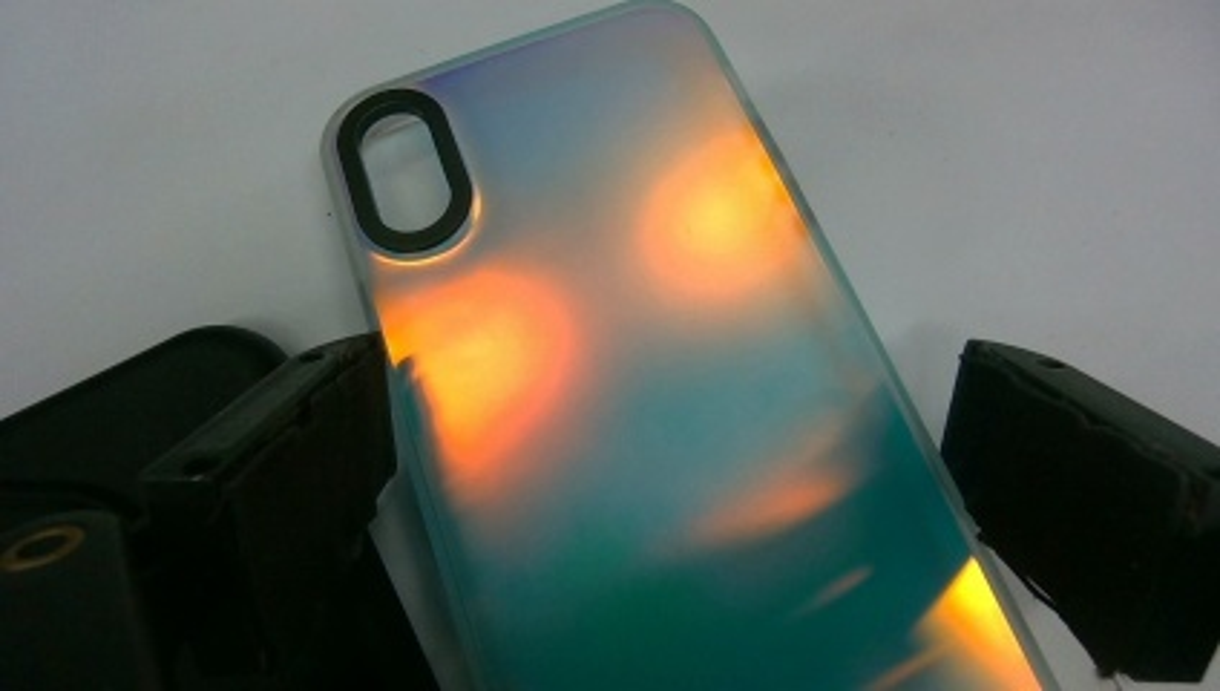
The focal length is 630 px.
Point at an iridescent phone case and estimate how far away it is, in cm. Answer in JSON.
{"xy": [697, 531], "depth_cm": 8.6}
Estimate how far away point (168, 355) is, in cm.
9.6
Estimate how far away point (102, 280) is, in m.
0.109
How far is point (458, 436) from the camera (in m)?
0.090
